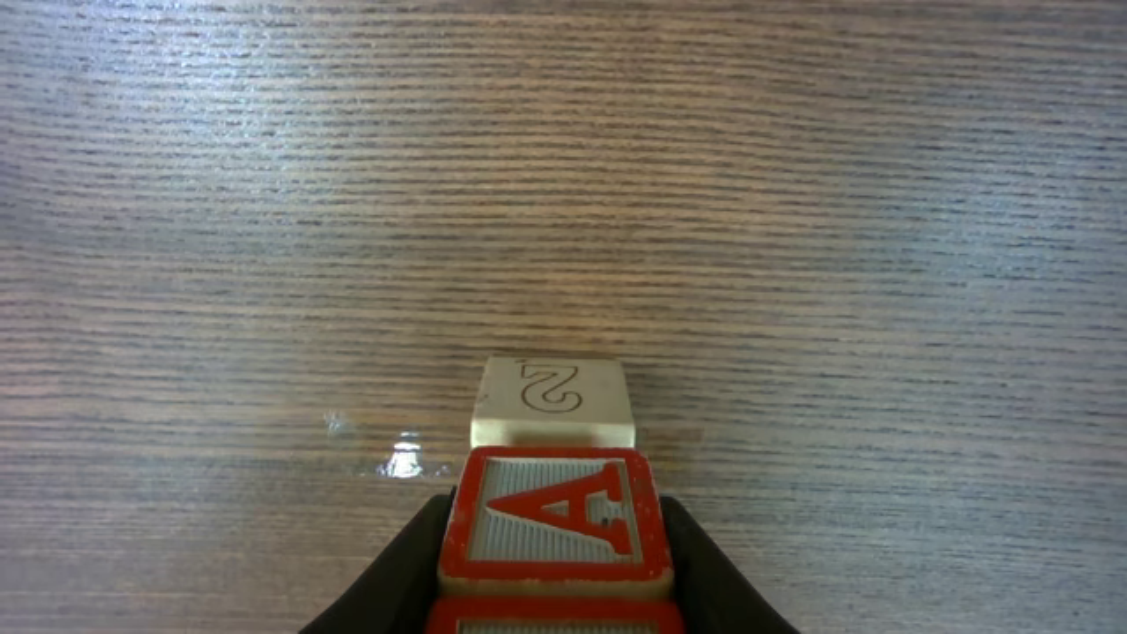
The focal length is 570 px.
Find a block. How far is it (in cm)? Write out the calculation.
Position in the image: (553, 402)
Endpoints: (478, 401), (629, 401)
Size in pixels = 629 - 478 = 151 px
True size ≈ 2.9 cm
Distance = focal length * true size / size in pixels = 570 * 2.9 / 151 = 10.9 cm
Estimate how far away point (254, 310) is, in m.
0.128
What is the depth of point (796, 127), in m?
0.115
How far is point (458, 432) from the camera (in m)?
0.138
